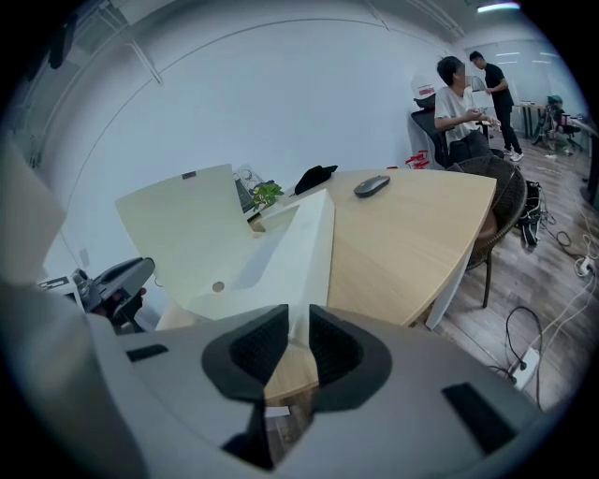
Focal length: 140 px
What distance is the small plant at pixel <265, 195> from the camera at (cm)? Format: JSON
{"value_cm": 43.6}
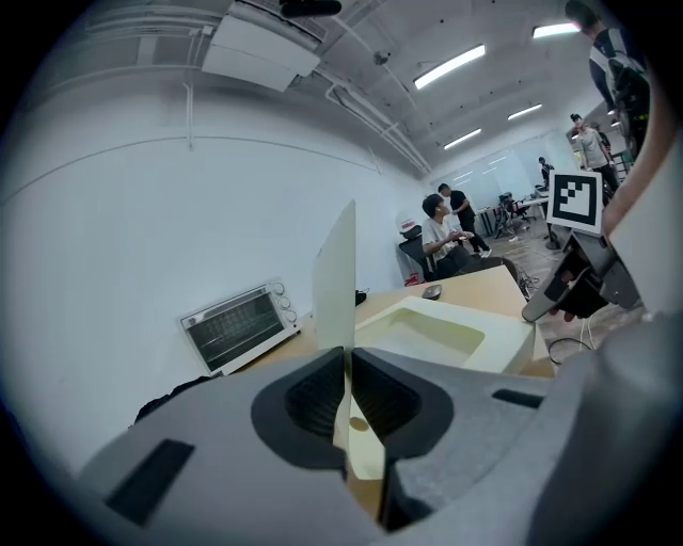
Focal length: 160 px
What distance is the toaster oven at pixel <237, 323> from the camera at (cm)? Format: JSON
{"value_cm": 50.6}
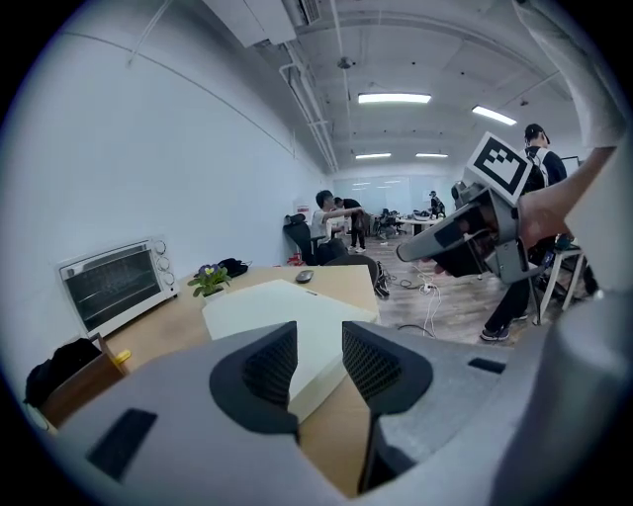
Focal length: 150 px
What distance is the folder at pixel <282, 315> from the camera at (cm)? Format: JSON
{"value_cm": 27.1}
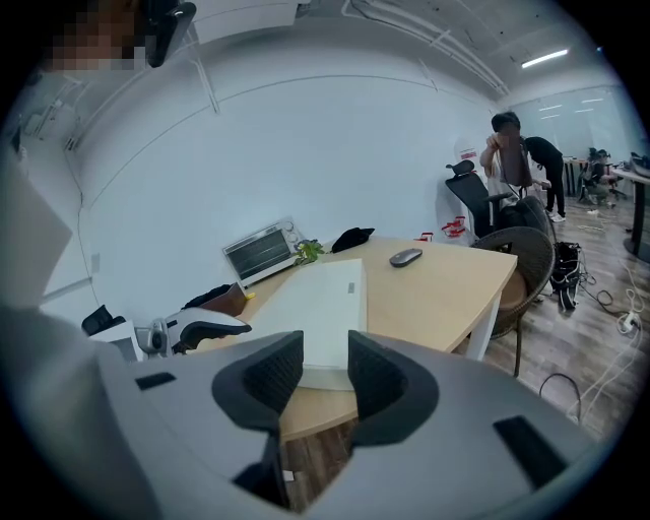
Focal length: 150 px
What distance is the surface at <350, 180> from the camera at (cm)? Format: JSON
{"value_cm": 108.5}
